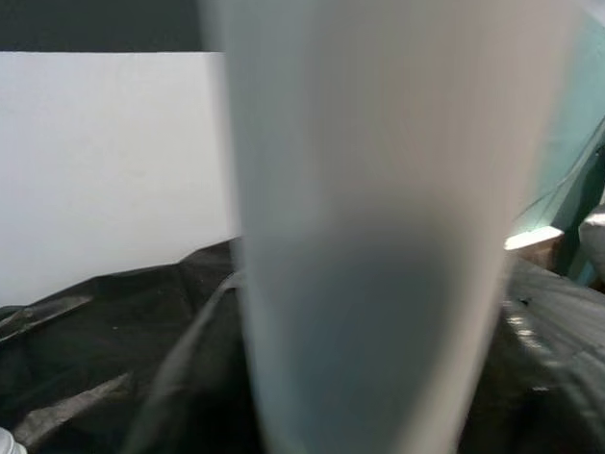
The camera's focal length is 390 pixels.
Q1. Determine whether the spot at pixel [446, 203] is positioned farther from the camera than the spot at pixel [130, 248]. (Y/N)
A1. N.

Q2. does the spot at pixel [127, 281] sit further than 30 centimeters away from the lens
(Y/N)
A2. Y.

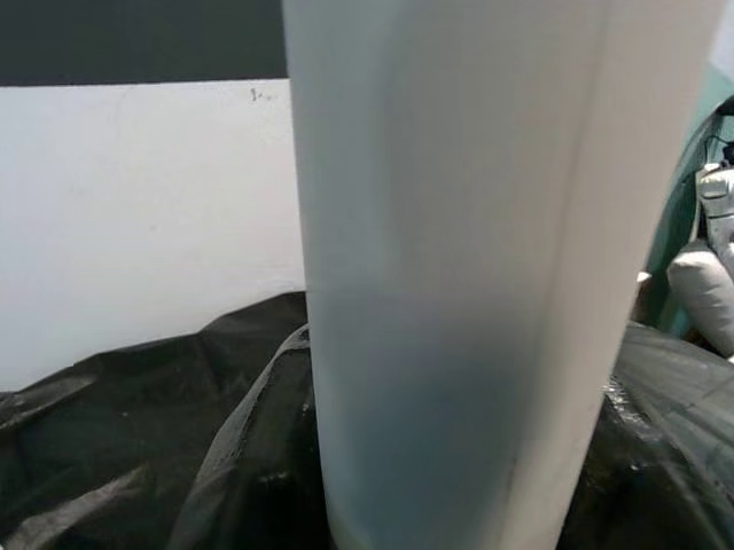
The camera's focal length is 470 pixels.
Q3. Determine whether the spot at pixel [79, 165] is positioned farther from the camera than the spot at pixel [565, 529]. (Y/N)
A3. Y.

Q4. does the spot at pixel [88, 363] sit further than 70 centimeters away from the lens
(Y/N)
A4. N.

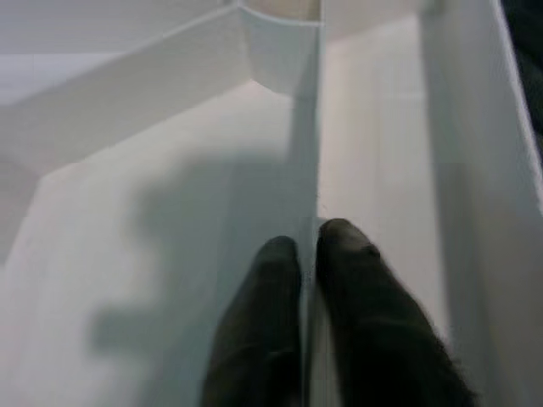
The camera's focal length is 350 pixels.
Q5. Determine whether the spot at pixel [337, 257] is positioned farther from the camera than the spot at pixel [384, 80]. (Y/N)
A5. N.

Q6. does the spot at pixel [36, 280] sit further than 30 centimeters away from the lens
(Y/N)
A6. N.

